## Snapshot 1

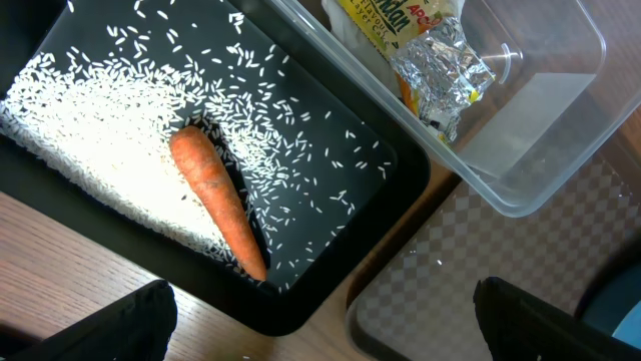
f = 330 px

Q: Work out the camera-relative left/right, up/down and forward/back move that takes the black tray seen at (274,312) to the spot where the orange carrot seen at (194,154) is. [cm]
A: Left 4.4 cm / up 13.2 cm / back 6.5 cm
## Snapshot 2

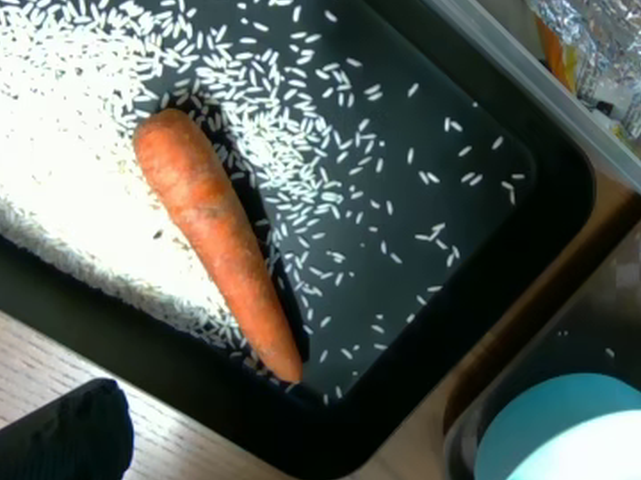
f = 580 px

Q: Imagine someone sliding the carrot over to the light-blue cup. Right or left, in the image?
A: Right
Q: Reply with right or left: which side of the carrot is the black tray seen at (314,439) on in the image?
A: Right
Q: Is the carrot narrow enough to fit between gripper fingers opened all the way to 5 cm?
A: Yes
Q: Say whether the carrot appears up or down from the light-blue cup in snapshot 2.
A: Up
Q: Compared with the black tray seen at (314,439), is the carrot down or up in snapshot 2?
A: Up
